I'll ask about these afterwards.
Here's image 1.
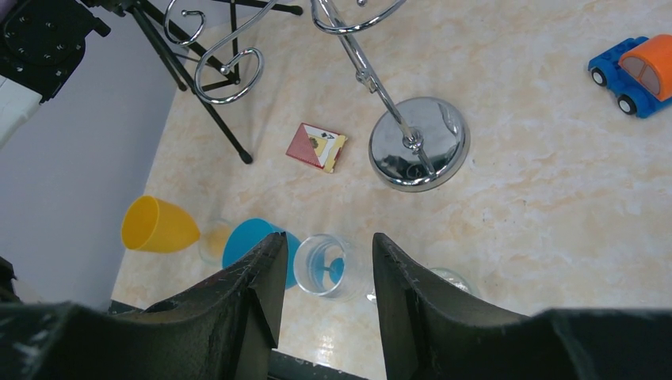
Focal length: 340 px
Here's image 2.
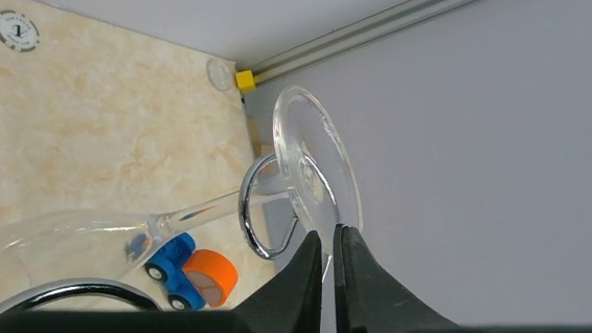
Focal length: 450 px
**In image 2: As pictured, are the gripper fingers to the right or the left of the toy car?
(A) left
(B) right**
B

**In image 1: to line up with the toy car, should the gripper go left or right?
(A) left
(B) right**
B

